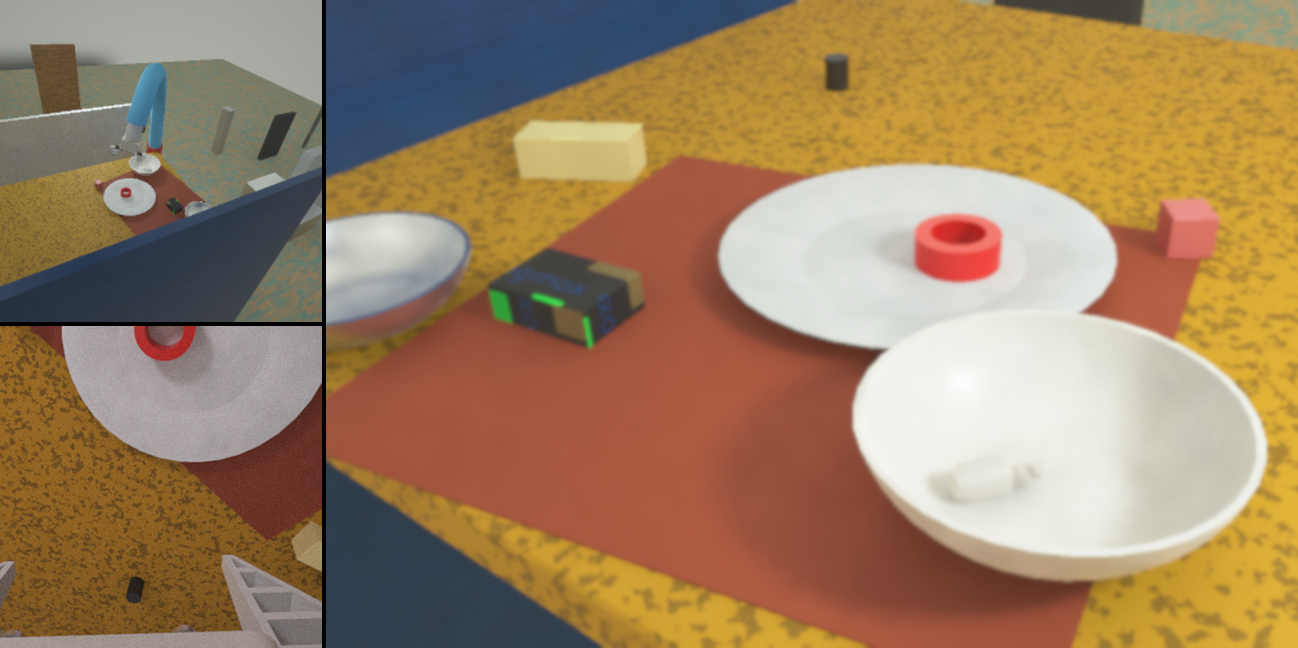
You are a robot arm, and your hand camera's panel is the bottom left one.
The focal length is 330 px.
Does the roll of tape at x=146, y=336 appear on the right-hand side relative to the gripper?
Options: No | Yes
Yes

Ignoring left-right and up-down, how far ahead of the fingers along the gripper's axis is the roll of tape at x=146, y=336?
Options: 102 mm | 188 mm | 56 mm
188 mm

In the wrist cam, what up/down offset separates the end effector's pointing axis from the cap at x=134, y=590?
Options: down 219 mm | up 219 mm
down 219 mm

